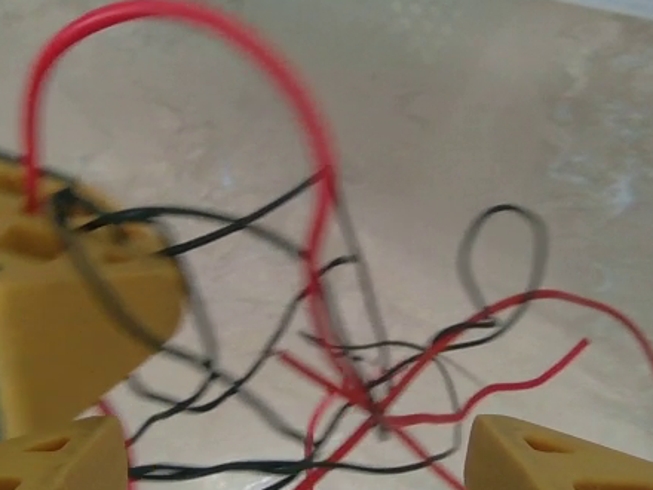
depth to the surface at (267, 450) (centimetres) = 31.4
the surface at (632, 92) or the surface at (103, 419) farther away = surface at (632, 92)
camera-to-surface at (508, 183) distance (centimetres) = 31.3
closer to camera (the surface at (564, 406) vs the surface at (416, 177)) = surface at (564, 406)
